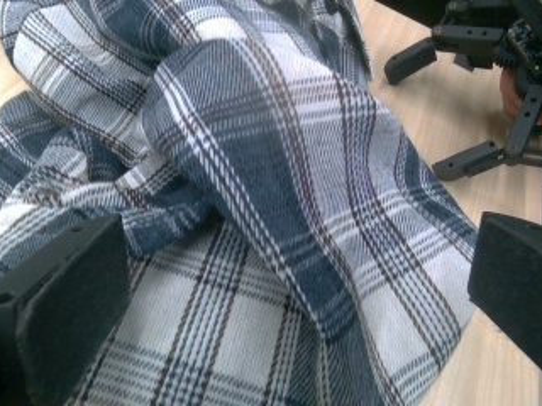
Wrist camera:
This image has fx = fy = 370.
Query: What distance is pixel [530, 188] from the camera at? Give it in centimeters.
Result: 28.8 cm
Query: Depth of pixel [253, 217] from the viewer? Give it in centimeters.
Result: 10.3 cm
Query: I'd like the distance from the camera to pixel [515, 283]. Give it in centimeters.
Result: 7.9 cm
Query: How far is pixel [36, 29] from where the picture was taken? Give it in centimeters.
Result: 16.0 cm
